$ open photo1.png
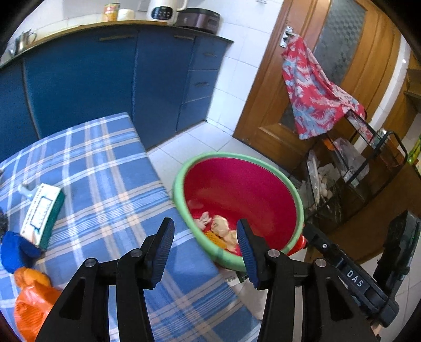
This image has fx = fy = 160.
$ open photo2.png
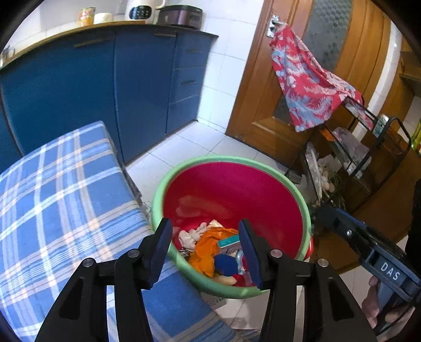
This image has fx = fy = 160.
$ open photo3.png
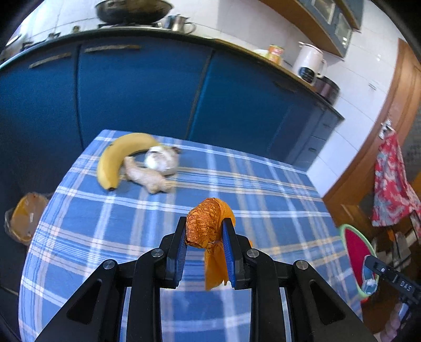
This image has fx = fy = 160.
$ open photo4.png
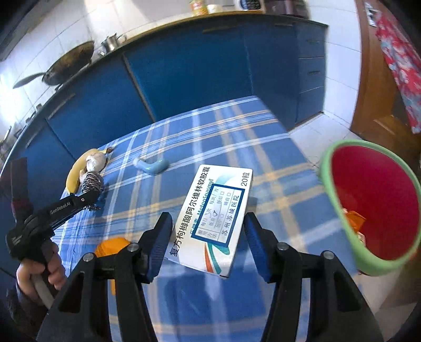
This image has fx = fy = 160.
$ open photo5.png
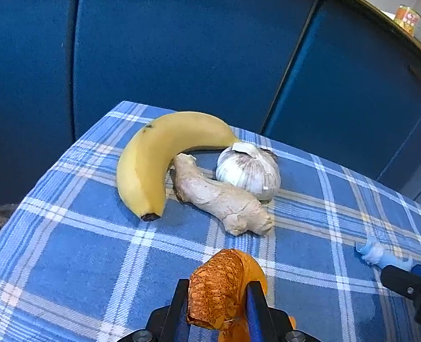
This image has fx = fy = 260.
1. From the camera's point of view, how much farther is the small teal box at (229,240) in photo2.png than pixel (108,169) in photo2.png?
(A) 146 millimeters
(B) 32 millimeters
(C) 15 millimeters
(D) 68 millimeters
A
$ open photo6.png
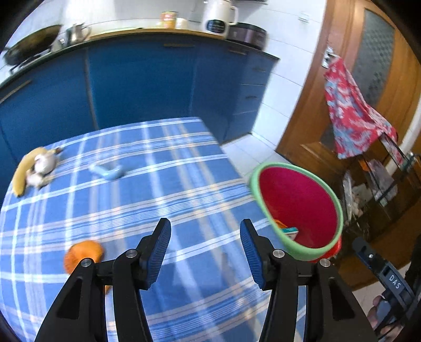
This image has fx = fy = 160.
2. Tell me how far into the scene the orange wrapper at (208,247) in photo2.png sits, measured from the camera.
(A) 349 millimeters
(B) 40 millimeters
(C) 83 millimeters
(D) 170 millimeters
A
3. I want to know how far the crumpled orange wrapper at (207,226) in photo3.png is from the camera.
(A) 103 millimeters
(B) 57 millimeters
A
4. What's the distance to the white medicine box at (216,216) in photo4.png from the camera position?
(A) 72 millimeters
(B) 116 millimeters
B
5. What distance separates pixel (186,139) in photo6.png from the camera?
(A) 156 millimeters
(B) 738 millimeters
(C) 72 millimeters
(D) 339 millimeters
D
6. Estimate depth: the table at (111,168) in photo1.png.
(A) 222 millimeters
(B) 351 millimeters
A
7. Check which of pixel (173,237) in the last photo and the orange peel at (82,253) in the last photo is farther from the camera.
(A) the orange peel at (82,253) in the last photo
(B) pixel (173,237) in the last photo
B
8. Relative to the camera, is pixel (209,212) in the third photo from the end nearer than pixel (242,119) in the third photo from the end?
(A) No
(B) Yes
B
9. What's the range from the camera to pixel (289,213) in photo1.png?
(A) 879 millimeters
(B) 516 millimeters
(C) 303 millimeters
C
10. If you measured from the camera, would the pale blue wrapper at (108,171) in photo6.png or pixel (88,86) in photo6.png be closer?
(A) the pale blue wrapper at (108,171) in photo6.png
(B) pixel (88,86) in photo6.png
A
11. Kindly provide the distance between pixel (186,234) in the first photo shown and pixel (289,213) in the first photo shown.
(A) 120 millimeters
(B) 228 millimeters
B
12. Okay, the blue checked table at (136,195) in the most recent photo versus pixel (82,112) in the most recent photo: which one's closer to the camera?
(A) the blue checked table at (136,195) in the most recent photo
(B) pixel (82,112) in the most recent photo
A
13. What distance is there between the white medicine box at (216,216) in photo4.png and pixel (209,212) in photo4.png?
6 millimeters.
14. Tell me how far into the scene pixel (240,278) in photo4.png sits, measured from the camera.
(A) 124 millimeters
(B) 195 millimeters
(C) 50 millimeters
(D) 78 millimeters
A
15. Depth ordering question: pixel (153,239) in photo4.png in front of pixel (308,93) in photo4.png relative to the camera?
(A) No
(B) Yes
B
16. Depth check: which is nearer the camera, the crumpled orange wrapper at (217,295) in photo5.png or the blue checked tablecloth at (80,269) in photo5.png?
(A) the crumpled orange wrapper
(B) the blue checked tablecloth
A
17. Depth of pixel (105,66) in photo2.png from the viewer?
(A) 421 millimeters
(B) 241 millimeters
A
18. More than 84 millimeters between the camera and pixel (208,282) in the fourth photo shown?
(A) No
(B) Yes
B
